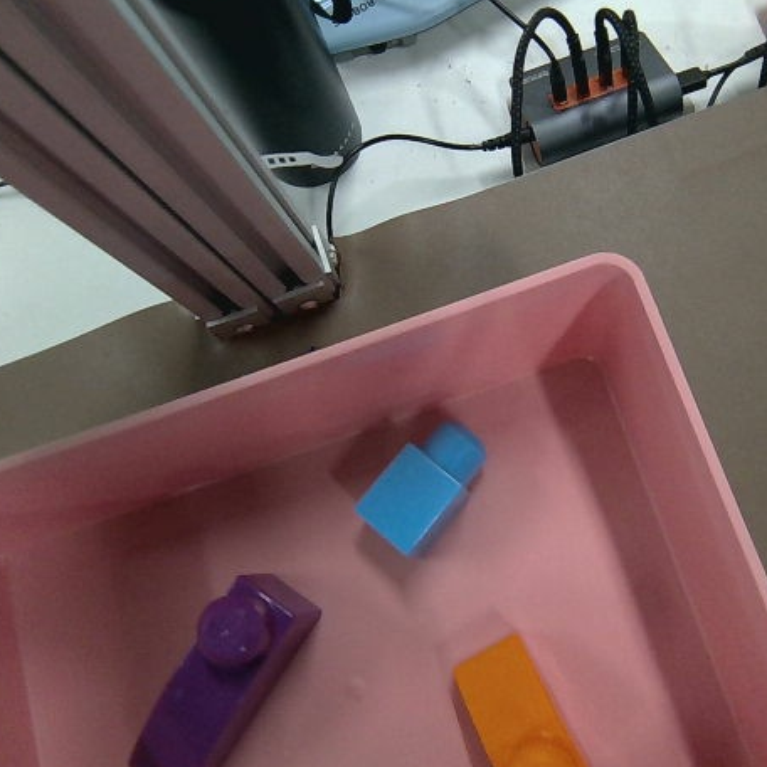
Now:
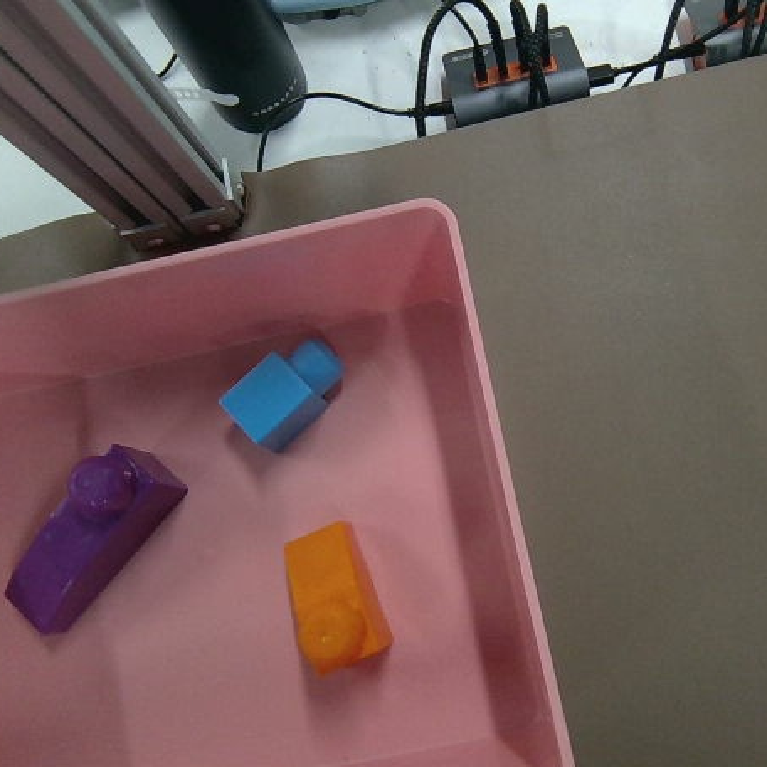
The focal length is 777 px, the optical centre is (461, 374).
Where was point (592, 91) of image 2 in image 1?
[686, 98]
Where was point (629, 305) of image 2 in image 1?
out of view
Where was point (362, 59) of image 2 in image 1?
[417, 93]
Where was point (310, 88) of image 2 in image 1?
[365, 131]
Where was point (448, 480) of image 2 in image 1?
[624, 567]
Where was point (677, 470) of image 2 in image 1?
out of view
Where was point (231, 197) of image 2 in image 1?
[328, 269]
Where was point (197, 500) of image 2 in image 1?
[333, 622]
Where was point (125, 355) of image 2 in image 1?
[229, 464]
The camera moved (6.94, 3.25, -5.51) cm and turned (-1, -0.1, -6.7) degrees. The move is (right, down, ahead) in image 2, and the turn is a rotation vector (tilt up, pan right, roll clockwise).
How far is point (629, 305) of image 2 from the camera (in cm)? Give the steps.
Same point in image 1: out of view, so can't triangulate
Estimated depth ≈ 41.6 cm
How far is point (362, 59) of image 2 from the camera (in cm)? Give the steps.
Same point in image 1: (417, 93)
Lens distortion: small
With the camera's turn undone = (417, 93) rotated by (1, 0.1, 6.7) degrees = (452, 74)
Parallax in x = 452 - 362 = 90 px
Pixels from centre = 452 - 461 = -9 px
Depth = (focal length * move right - pixels from centre * move ahead) / parallax = (777 * 6.94 - (-9) * (-5.51)) / 90 = (5392.38 - 49.59) / 90 = 5342.79 / 90 = 59.4 cm
